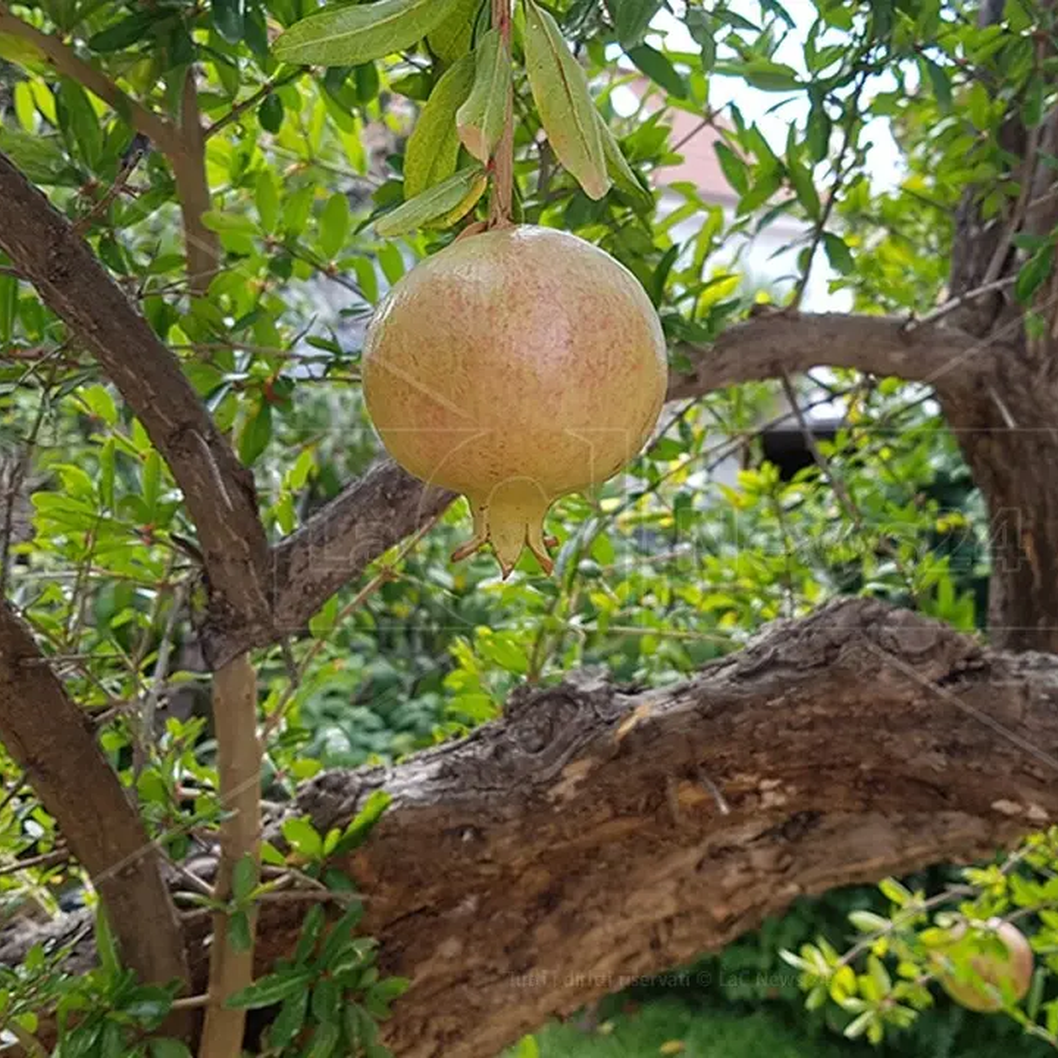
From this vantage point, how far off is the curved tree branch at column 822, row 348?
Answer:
Somewhere near 0.938 metres.
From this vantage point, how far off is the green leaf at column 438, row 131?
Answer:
Somewhere near 0.462 metres.
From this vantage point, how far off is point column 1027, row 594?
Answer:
Somewhere near 1.125 metres.
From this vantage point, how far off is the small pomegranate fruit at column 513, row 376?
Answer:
Somewhere near 0.411 metres.
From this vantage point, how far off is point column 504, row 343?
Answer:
Somewhere near 0.412 metres.
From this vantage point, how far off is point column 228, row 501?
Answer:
Somewhere near 0.651 metres.
